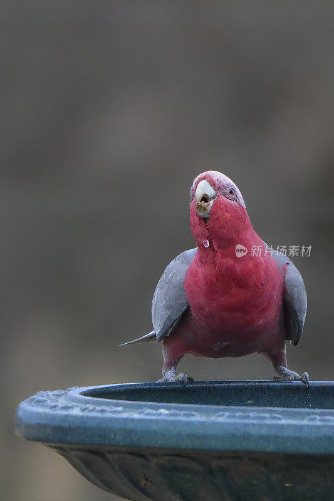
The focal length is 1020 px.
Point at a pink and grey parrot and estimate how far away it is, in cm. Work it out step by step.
Location: (225, 289)
Opposite edges: (212, 170), (233, 356)
Apparent size = √((233 - 212)² + (356 - 170)²) = 187 px
True size ≈ 19.5 cm
Depth = focal length × true size / apparent size = 1020 × 19.5 / 187 = 106.4 cm
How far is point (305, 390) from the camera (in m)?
0.988
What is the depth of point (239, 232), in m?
1.029
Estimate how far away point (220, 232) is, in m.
1.018
